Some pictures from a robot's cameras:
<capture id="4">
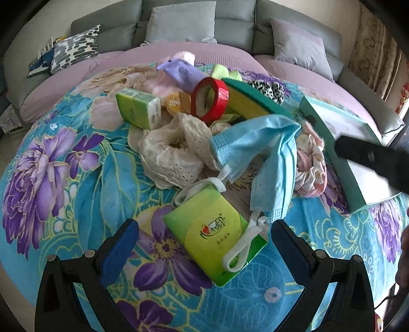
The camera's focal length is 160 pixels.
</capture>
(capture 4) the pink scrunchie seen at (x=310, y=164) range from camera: 6 inches
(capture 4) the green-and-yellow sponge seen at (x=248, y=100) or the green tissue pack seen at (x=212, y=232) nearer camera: the green tissue pack
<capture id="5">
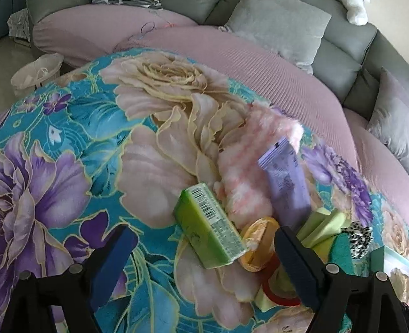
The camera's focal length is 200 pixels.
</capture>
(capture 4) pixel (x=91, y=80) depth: 11 inches
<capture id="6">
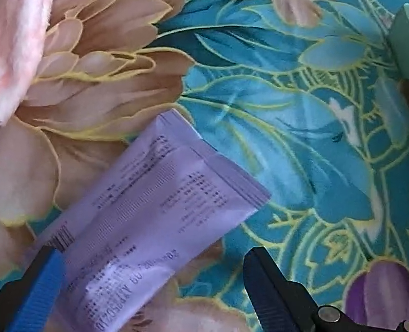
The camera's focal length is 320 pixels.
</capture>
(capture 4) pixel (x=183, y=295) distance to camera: 4 inches
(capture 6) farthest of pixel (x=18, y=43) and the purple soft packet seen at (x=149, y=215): pixel (x=18, y=43)
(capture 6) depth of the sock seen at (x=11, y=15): 6 inches
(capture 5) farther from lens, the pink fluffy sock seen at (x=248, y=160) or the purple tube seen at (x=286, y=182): the pink fluffy sock
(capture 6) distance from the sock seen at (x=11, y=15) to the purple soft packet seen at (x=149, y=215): 6 inches
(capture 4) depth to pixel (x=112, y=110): 8 inches
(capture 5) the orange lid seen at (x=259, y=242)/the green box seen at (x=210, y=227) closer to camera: the green box
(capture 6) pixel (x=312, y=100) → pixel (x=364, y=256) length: 3 inches
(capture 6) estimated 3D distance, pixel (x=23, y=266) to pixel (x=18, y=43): 5 inches
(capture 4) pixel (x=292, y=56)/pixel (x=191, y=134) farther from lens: pixel (x=292, y=56)
